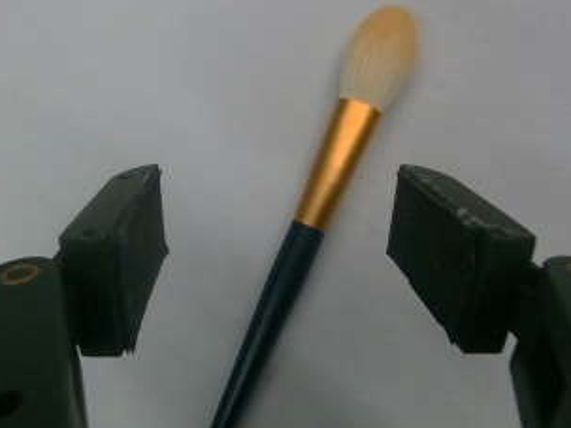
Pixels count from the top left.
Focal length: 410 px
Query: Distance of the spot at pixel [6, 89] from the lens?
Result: Estimated at 16.6 cm.
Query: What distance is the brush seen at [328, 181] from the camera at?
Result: It's 13.9 cm away.
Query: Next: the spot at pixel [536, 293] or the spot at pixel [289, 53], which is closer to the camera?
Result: That's the spot at pixel [536, 293].
